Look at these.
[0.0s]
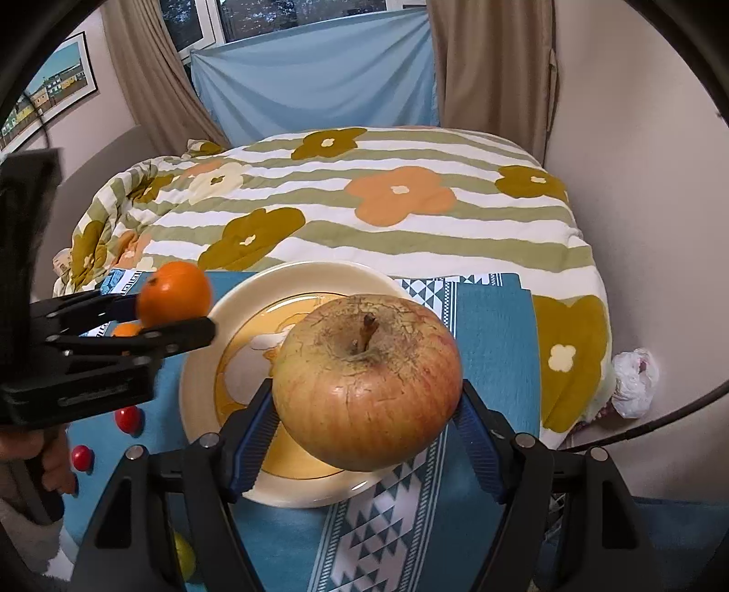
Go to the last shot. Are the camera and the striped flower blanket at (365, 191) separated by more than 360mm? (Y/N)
Y
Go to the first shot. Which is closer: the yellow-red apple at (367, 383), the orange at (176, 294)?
the yellow-red apple
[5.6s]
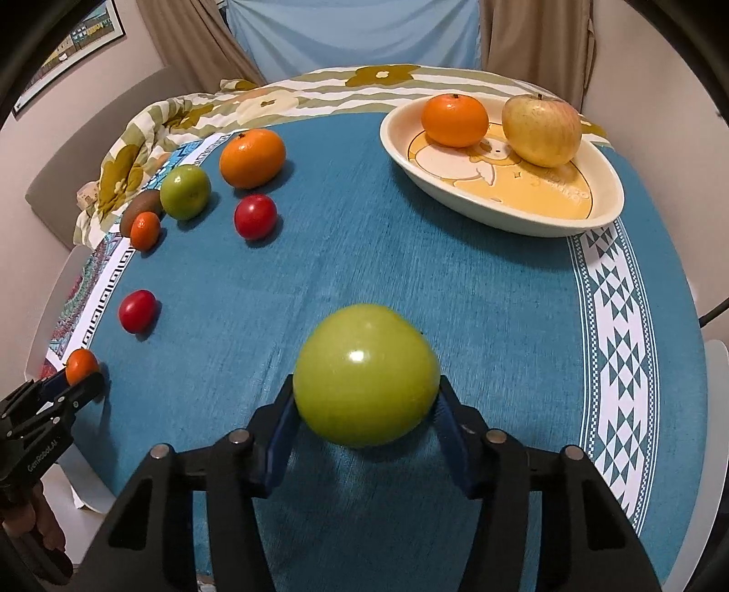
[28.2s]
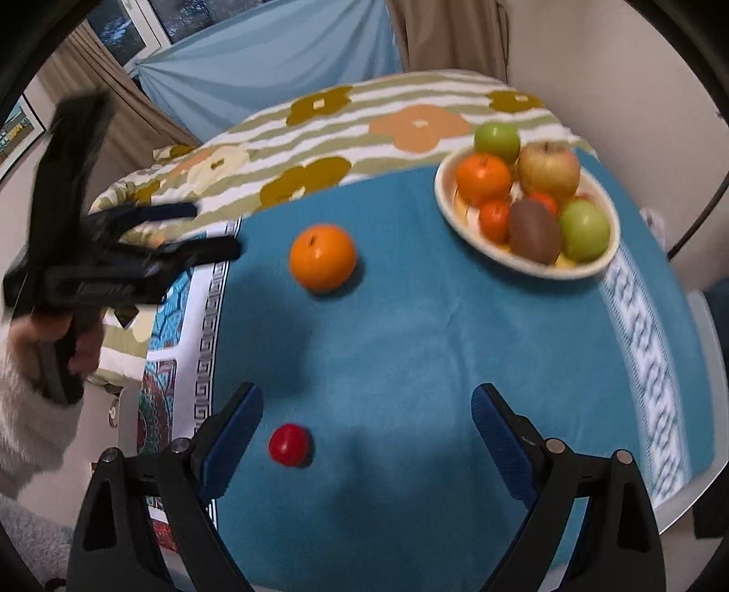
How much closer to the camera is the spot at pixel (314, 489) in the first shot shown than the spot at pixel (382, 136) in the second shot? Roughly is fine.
26mm
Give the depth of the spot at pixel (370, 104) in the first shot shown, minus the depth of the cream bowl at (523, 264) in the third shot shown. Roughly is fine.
913mm
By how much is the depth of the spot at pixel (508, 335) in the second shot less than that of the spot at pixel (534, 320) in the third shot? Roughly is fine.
72mm
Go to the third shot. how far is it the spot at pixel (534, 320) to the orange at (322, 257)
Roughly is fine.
183mm
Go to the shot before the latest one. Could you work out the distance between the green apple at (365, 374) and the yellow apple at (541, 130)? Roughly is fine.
207mm
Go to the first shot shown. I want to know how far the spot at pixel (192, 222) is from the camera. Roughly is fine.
765mm
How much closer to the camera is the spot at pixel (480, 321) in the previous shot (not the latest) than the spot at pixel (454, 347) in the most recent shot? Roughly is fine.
74mm
